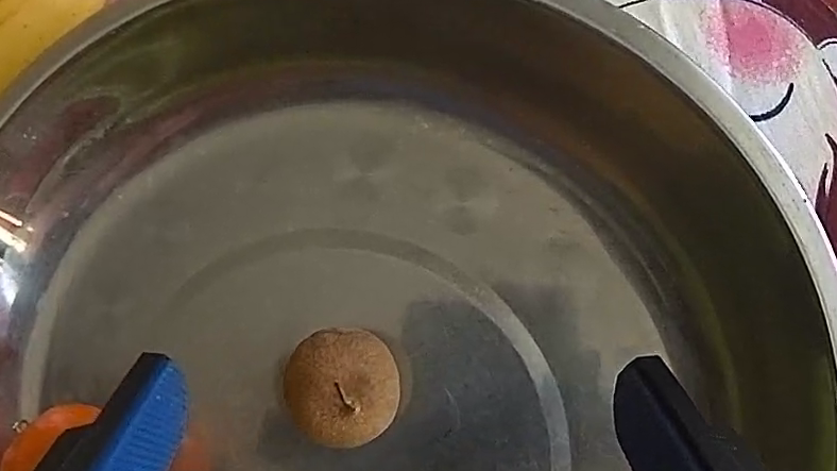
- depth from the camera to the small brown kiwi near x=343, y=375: 5.0 inches
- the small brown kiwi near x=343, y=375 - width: 1.0 inches
